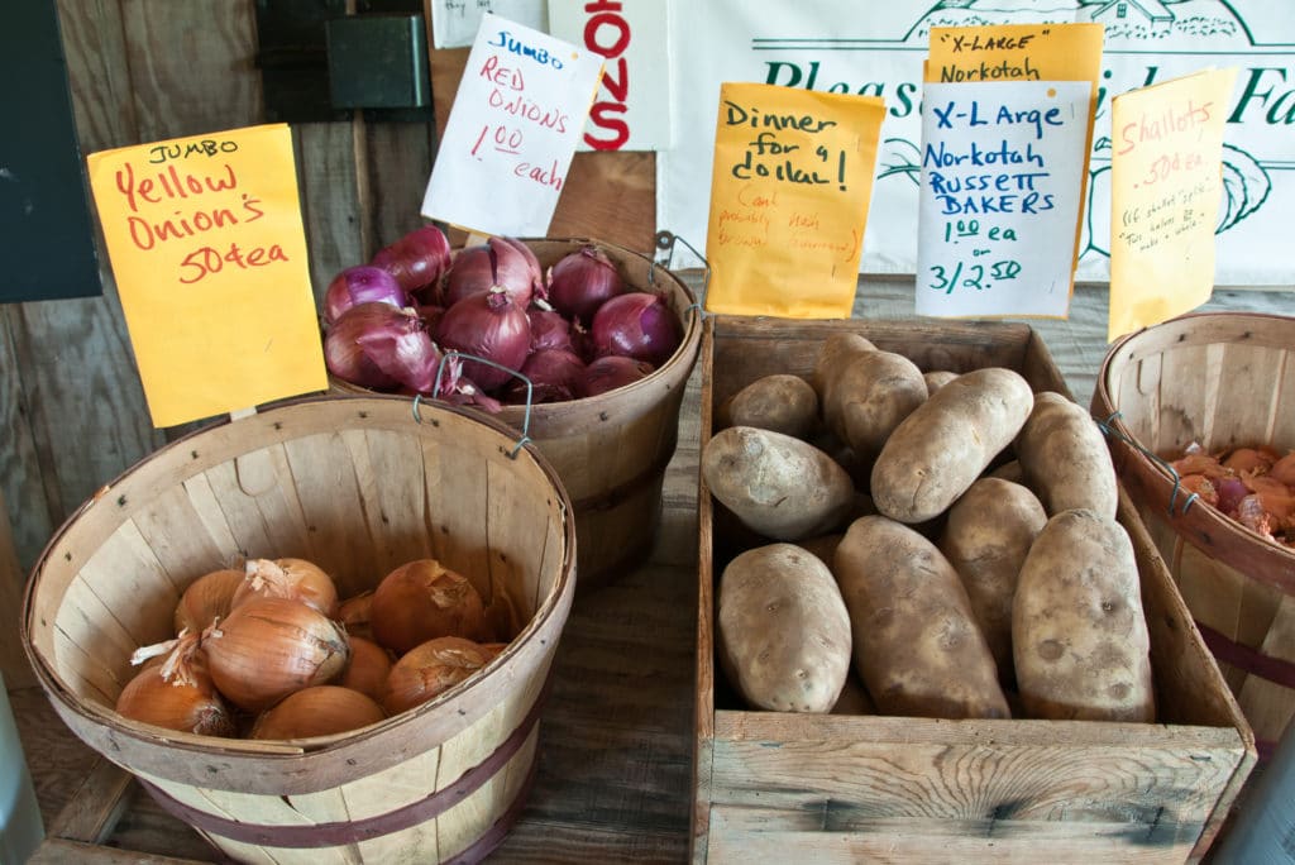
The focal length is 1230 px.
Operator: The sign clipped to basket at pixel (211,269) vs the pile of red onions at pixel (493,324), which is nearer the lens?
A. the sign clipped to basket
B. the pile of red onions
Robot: A. the sign clipped to basket
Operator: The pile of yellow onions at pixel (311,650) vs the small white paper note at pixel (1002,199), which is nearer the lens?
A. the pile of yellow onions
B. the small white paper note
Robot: A. the pile of yellow onions
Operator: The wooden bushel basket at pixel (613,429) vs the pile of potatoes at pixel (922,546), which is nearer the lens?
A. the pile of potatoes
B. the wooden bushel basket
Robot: A. the pile of potatoes
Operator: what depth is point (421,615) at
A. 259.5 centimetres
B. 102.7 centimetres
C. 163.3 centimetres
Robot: B. 102.7 centimetres
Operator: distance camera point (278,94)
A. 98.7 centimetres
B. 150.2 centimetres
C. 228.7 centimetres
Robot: B. 150.2 centimetres
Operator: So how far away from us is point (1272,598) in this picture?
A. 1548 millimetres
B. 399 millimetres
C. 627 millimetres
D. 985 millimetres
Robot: D. 985 millimetres
